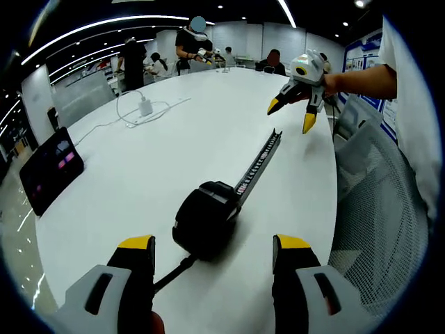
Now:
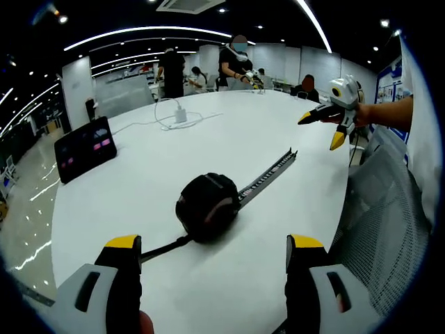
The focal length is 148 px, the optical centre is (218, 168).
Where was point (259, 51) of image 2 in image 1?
[219, 30]
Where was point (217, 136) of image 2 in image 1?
[190, 125]
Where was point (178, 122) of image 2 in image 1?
[144, 116]
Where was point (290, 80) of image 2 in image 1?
[252, 55]
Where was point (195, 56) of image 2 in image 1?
[153, 42]
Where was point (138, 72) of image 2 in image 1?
[95, 69]
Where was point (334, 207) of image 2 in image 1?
[329, 187]
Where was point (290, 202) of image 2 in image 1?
[288, 190]
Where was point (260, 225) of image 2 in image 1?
[264, 223]
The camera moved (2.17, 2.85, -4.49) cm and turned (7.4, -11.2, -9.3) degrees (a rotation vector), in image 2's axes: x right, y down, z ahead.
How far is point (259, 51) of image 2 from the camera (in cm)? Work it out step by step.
Same point in image 1: (219, 30)
Lens distortion: too large to triangulate
Depth ≈ 500.4 cm
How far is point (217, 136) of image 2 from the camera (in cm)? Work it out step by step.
Same point in image 1: (190, 125)
Lens distortion: small
Without the rotation = (190, 125) rotated by (-7.4, 11.2, 9.3) degrees = (225, 144)
Parallax in x = 225 − 217 = 8 px, too small to triangulate
Depth ≈ 47.0 cm
